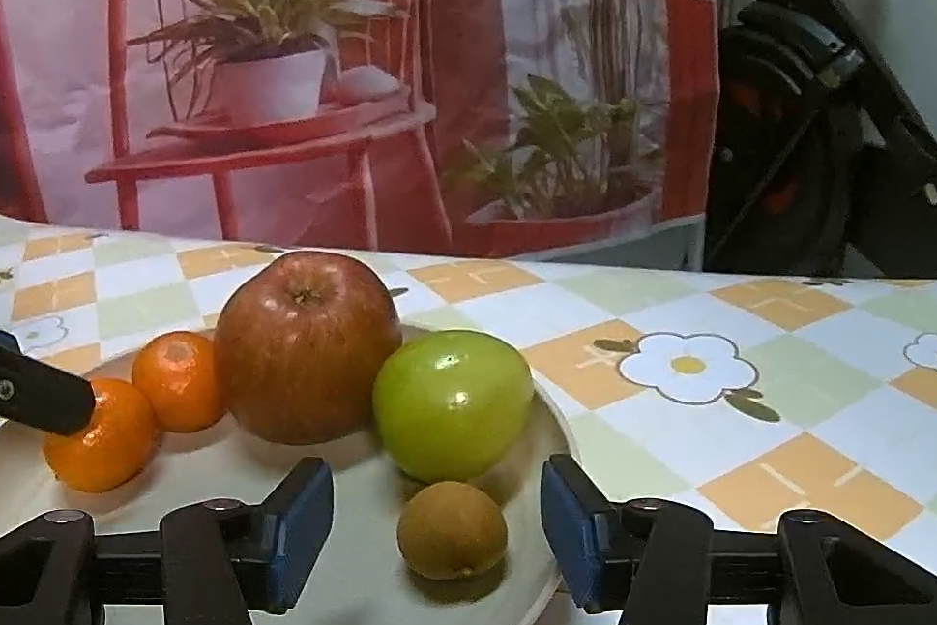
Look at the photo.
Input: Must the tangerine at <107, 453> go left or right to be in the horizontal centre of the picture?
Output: right
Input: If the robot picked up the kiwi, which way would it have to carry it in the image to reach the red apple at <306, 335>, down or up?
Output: up
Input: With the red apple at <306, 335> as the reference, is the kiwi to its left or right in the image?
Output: right
